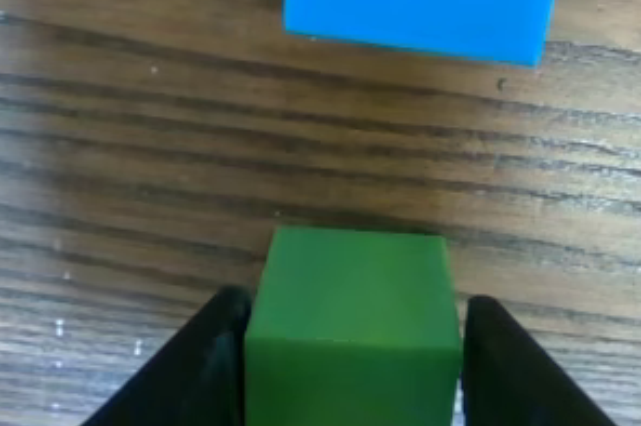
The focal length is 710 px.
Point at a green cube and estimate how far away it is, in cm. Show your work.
Location: (351, 338)
Edges: (245, 360), (460, 360)
Span in the image = 460 - 245 = 215 px
Actual span ≈ 2.5 cm
Distance from the camera = focal length · actual span / span in the image = 710 · 2.5 / 215 = 8.3 cm
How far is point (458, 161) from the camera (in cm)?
10.4
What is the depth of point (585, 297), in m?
0.111
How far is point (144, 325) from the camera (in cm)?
11.5
